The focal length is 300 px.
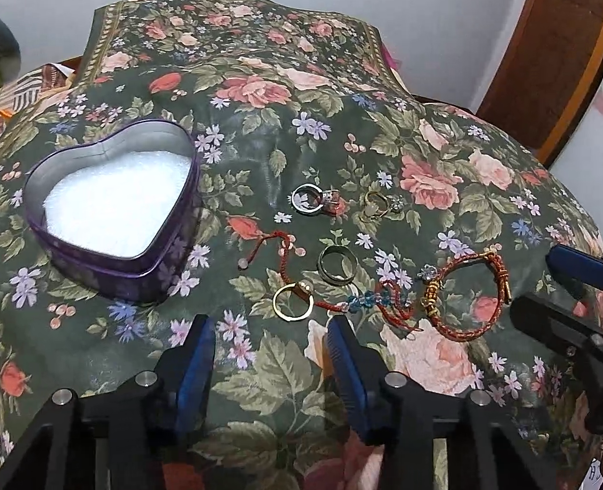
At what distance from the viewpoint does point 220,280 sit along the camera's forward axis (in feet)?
0.446

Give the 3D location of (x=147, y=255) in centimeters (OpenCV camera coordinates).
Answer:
(-5.7, 0.4, 10.0)

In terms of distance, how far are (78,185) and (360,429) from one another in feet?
0.537

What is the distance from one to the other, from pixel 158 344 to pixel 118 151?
0.367 ft

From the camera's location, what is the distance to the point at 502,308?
15.2 centimetres

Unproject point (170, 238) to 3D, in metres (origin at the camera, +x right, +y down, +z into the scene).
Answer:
(-0.054, -0.003, 0.115)

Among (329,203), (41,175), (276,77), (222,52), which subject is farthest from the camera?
(222,52)

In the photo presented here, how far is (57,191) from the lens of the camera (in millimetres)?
115

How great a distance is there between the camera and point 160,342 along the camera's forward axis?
4.22 inches

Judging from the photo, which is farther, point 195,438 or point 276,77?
point 276,77

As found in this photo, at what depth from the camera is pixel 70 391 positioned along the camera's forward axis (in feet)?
0.185

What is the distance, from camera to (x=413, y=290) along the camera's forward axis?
0.527ft

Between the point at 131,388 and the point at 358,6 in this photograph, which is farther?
the point at 358,6

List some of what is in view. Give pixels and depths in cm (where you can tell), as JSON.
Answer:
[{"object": "dark band", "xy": [337, 264]}, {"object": "red-gold braided bracelet", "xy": [471, 297]}, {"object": "red cord", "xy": [284, 258]}, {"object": "silver ring", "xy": [307, 199]}, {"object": "open purple heart-shaped tin", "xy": [117, 223], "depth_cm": 10.8}, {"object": "stone", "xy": [377, 206], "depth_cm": 19.8}]

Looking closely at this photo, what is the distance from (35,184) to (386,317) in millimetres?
199

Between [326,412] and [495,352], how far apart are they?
0.356ft

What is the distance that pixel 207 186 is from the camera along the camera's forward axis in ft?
0.563

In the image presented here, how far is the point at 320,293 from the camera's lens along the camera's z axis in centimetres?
14.5
